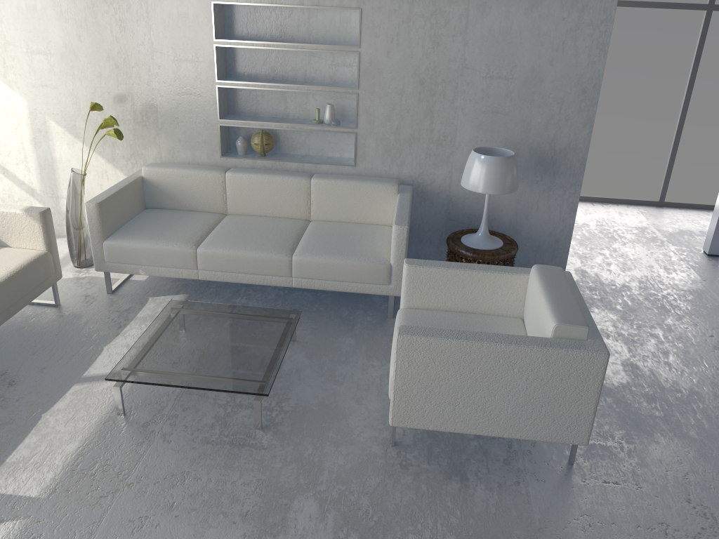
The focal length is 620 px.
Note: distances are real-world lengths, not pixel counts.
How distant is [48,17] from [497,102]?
2.93m

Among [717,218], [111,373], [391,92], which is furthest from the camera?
[717,218]

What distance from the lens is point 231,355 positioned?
2931 mm

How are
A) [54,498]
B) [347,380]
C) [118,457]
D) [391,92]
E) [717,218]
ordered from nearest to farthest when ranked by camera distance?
[54,498] < [118,457] < [347,380] < [391,92] < [717,218]

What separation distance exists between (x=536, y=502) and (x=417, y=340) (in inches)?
31.1

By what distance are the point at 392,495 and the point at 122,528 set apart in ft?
3.27

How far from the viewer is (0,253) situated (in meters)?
3.42

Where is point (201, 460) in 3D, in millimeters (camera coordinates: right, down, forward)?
(-647, 783, 2558)

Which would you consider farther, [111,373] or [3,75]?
[3,75]

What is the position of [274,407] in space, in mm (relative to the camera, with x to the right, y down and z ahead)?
(-396, 641, 2891)

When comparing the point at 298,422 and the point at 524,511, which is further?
the point at 298,422

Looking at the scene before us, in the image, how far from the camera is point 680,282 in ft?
14.2

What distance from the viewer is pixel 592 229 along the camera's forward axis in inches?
207

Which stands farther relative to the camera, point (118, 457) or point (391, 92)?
point (391, 92)

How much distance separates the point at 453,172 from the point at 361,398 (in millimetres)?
1823

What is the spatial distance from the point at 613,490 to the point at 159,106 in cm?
350

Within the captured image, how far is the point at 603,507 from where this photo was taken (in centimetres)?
241

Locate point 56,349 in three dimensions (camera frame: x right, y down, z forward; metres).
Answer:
(-1.59, 0.42, 3.27)

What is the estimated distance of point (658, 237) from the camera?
514 centimetres

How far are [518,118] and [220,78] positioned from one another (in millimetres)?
1958

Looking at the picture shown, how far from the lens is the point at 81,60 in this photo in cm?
410

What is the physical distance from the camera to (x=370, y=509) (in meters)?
2.35

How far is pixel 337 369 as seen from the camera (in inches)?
126
